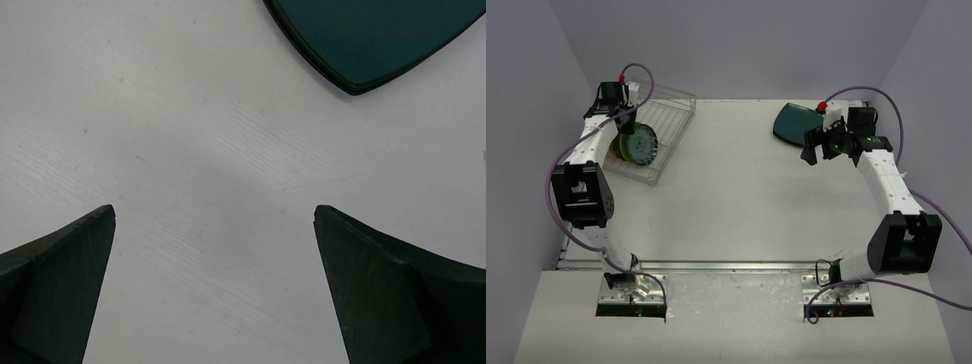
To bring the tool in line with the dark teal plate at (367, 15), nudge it right.
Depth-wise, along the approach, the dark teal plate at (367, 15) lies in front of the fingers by 22.1 cm.
